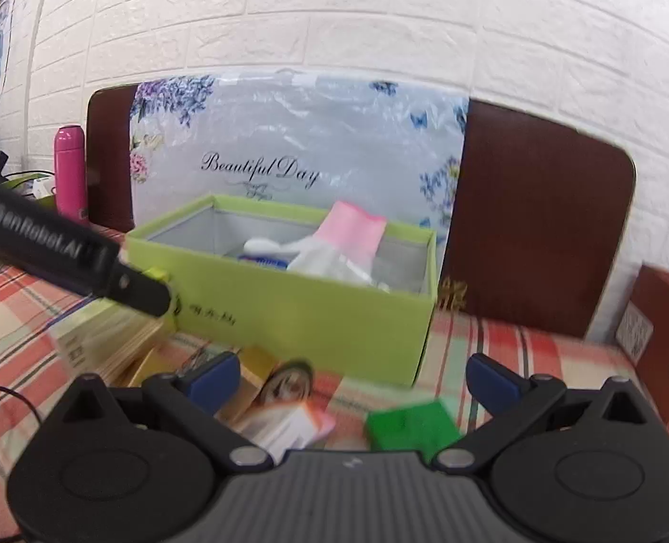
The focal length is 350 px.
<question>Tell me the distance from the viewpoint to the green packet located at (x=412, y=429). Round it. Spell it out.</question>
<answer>twenty-two centimetres</answer>
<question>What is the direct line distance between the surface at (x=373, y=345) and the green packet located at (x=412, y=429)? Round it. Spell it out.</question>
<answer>seven centimetres</answer>
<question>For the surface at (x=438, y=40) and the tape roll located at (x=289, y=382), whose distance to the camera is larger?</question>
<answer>the surface at (x=438, y=40)</answer>
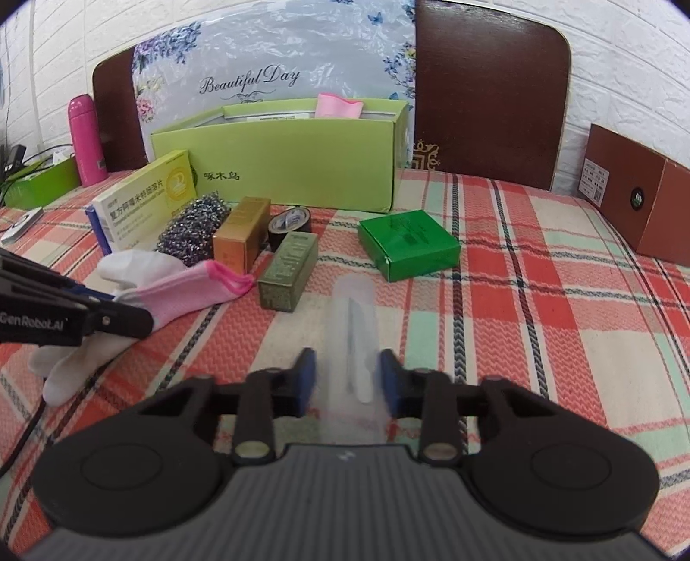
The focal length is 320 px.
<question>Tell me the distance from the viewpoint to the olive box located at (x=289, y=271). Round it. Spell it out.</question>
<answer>twenty centimetres</answer>
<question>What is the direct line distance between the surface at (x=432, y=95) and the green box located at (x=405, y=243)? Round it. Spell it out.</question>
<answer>twenty-six centimetres</answer>
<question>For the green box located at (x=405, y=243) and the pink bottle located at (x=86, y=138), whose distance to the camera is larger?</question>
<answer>the pink bottle</answer>
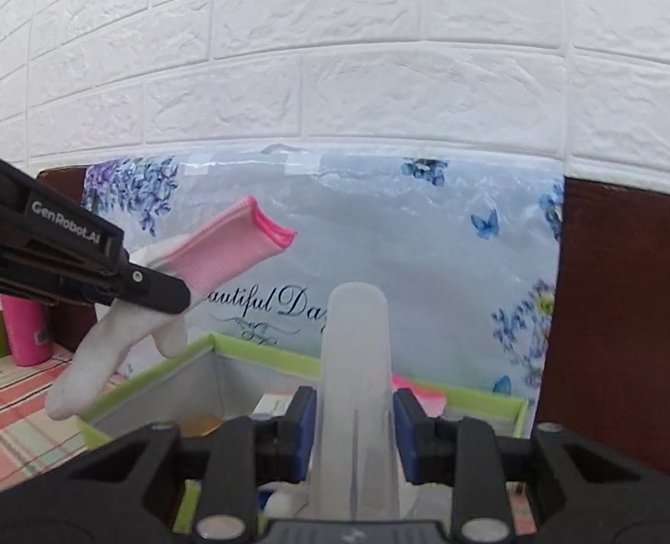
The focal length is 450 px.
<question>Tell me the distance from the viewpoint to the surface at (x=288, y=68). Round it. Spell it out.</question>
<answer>thirty-five centimetres</answer>
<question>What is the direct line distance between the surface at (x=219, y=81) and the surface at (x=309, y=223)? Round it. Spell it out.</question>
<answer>seventeen centimetres</answer>
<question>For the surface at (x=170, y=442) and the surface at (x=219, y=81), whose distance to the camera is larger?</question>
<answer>the surface at (x=219, y=81)</answer>
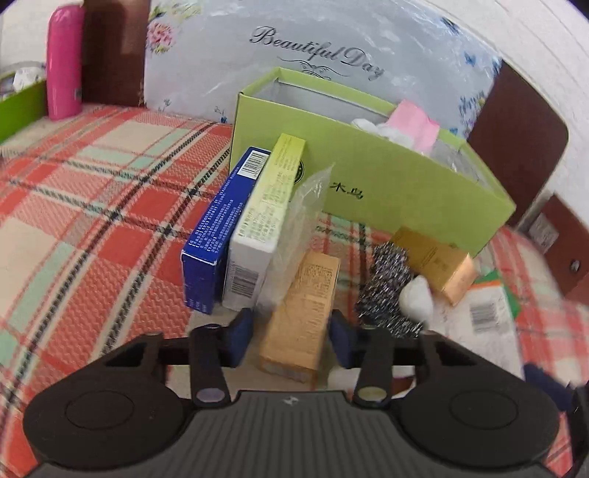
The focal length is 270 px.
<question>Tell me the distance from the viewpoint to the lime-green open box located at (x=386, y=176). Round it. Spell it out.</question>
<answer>twenty-one centimetres</answer>
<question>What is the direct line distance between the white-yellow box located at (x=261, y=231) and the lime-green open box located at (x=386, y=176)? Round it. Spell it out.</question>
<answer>fourteen centimetres</answer>
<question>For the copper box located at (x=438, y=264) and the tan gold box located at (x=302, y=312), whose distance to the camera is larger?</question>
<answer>the copper box</answer>
